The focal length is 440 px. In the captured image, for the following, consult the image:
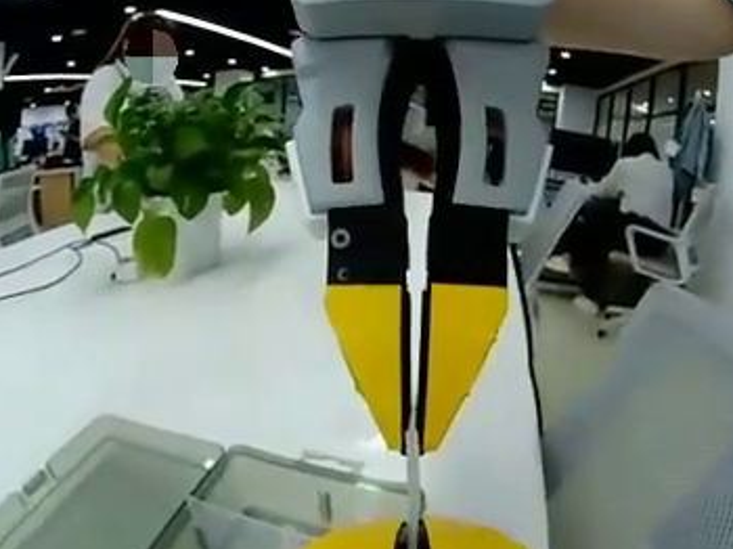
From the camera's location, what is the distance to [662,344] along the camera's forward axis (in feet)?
0.793

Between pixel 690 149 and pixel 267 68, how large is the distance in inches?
182.67

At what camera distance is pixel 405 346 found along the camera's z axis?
0.369 feet

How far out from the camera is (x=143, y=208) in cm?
56.5

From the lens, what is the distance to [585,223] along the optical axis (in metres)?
2.564

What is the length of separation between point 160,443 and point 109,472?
0.041 meters

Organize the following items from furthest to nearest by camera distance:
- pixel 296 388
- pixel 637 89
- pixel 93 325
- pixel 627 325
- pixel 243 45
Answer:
1. pixel 243 45
2. pixel 637 89
3. pixel 93 325
4. pixel 296 388
5. pixel 627 325

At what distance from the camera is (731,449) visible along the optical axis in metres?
0.160

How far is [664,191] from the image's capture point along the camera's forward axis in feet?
6.942

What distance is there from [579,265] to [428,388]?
117.89 inches

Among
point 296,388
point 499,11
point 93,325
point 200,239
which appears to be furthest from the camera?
point 200,239

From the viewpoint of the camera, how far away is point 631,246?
2.220 meters

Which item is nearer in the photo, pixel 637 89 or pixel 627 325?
pixel 627 325

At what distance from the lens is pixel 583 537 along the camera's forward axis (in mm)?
234

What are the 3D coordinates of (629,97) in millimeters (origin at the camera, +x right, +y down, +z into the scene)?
(3109, -2273, 4402)

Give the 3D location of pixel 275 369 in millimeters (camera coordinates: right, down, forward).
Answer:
(-87, 88, 406)

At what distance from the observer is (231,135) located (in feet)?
1.963

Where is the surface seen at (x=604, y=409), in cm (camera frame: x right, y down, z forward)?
(17.1, 9.5, 27.5)

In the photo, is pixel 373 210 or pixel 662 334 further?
pixel 662 334

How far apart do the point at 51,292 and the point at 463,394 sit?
2.278 ft

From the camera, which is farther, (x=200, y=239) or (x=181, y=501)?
(x=200, y=239)

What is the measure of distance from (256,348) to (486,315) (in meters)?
0.369

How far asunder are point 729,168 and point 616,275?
3.276ft
